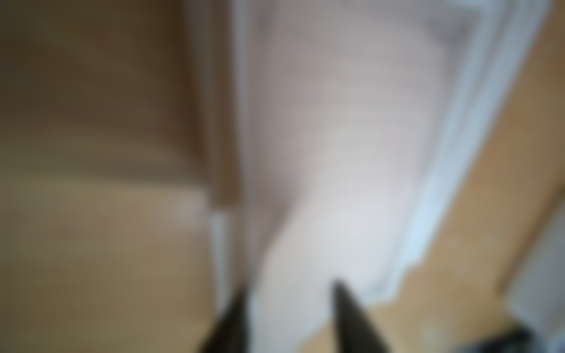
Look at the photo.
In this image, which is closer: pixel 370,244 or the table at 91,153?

the table at 91,153

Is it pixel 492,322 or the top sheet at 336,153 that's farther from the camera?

pixel 492,322

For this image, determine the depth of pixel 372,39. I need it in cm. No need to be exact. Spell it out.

eleven centimetres

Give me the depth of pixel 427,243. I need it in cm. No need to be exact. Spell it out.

twenty-one centimetres

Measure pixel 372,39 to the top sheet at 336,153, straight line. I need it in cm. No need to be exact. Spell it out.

six centimetres

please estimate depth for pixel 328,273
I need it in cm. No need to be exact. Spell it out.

seventeen centimetres

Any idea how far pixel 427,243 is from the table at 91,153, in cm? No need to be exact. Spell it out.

twenty-seven centimetres

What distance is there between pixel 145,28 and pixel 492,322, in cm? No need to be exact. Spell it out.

sixty-three centimetres

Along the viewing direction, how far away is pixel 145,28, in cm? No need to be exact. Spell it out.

eight centimetres

